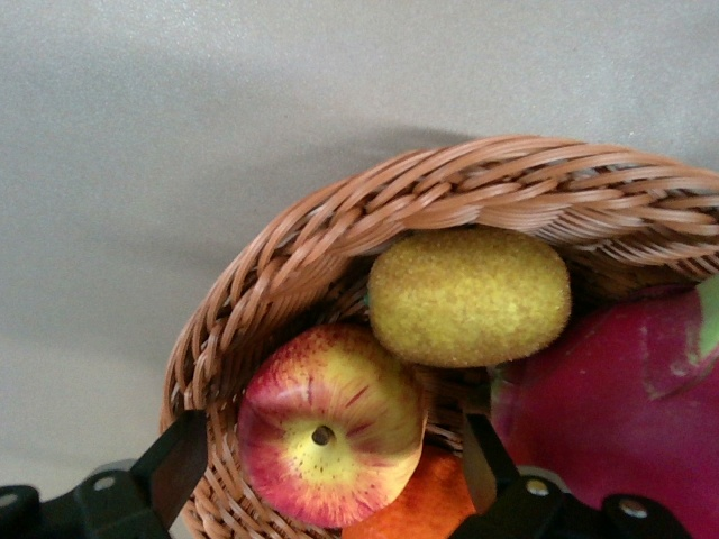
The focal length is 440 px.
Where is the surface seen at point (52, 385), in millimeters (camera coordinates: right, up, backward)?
(-171, -61, -237)

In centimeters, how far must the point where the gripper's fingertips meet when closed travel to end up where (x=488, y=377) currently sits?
7.7

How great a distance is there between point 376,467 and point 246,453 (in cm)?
4.6

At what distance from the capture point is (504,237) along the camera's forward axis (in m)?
0.135

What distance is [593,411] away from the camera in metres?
0.125

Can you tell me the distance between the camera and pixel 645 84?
16.5cm

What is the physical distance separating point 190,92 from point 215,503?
169mm

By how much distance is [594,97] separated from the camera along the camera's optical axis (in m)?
0.168

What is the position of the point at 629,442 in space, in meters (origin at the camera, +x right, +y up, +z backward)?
(0.071, -0.045, -0.116)

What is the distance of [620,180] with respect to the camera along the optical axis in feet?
0.394

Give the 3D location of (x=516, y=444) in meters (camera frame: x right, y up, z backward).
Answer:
(0.050, -0.055, -0.141)

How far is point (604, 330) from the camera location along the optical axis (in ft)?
0.451

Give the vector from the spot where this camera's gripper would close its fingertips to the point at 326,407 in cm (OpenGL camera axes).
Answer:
(-0.2, 1.8, 2.1)

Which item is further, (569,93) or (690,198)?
(569,93)

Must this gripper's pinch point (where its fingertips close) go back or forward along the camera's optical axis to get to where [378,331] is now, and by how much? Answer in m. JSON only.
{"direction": "back", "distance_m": 0.022}

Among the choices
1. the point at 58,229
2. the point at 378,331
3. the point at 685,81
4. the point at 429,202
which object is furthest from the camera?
the point at 58,229

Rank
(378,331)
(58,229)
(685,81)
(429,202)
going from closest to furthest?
1. (429,202)
2. (378,331)
3. (685,81)
4. (58,229)

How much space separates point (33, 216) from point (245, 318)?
0.139 meters

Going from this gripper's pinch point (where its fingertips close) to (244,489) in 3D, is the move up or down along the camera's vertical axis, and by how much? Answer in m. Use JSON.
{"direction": "down", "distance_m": 0.031}

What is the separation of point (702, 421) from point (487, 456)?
54 millimetres

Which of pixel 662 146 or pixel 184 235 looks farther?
pixel 184 235

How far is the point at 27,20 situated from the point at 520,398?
23.5 centimetres

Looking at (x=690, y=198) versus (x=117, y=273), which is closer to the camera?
(x=690, y=198)

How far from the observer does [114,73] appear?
6.95 inches

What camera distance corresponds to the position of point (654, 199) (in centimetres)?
12.3

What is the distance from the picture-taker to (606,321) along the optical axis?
0.462 ft
